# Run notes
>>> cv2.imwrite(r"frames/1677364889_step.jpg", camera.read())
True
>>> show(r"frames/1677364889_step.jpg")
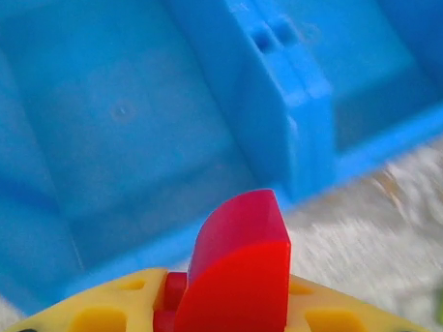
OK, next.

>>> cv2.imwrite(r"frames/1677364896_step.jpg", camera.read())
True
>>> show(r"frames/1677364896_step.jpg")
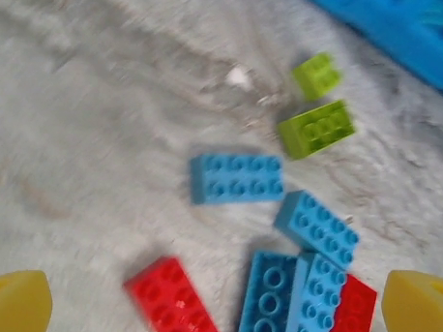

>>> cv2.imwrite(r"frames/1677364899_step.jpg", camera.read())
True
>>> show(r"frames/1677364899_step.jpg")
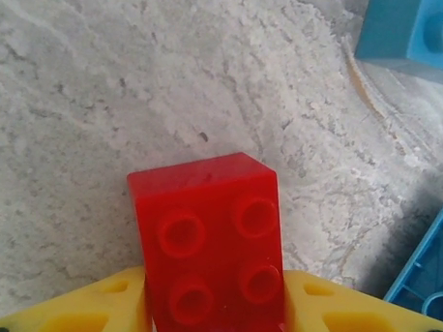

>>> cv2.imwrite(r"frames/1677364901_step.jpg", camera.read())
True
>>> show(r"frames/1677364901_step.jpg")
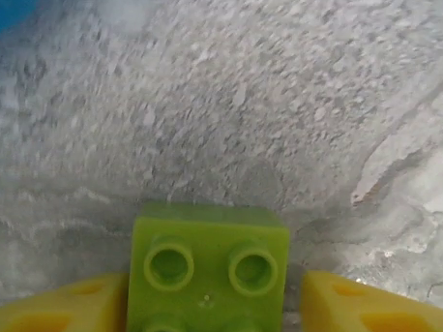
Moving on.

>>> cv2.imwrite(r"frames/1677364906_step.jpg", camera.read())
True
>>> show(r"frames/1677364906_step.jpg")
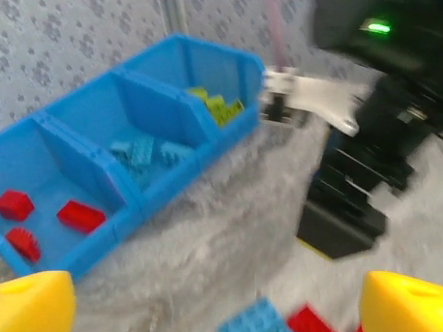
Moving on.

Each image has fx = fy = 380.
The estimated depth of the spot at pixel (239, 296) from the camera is 44.1 cm.
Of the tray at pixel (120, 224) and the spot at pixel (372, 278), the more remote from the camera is the tray at pixel (120, 224).
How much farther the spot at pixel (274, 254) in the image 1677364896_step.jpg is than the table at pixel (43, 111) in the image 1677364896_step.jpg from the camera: 3.9 cm.
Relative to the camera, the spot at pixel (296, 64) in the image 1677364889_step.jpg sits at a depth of 15.9 cm.
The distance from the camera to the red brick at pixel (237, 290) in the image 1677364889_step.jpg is 5.7 cm.
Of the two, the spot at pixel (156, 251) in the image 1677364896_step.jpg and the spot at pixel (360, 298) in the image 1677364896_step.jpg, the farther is the spot at pixel (360, 298) in the image 1677364896_step.jpg.
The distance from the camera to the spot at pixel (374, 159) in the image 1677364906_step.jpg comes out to 26.8 cm.
